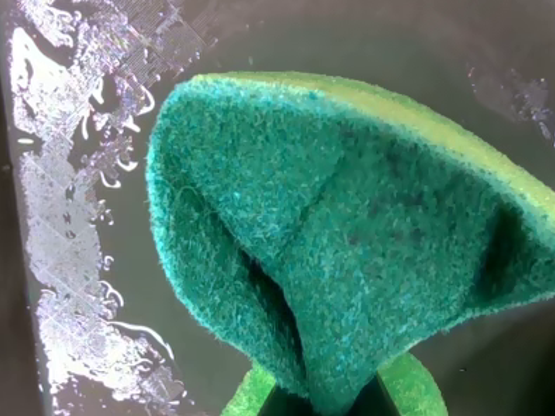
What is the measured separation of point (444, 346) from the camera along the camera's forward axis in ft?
0.539

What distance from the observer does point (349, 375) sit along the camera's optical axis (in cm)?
7.1

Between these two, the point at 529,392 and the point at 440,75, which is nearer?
the point at 440,75

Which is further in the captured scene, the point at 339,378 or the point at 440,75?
the point at 440,75

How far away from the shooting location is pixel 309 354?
0.072 m

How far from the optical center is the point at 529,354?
16.6cm

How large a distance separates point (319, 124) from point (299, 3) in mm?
85

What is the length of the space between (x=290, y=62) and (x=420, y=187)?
0.087m

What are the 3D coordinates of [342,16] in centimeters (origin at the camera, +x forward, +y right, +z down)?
(13.5, 1.9, -5.7)

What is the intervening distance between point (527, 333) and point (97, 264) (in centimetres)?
15.7

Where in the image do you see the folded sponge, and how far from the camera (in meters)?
(360, 234), 0.066 meters

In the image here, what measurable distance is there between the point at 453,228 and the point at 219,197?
3.5cm

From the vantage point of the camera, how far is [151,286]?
15.7cm

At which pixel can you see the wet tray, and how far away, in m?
(66,177), 0.147 m

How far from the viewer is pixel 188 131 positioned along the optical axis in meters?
0.069

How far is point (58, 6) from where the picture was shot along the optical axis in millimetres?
135

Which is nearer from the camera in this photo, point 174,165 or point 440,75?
point 174,165

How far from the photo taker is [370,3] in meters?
0.134

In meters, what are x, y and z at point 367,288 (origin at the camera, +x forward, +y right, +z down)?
(0.068, 0.014, 0.012)
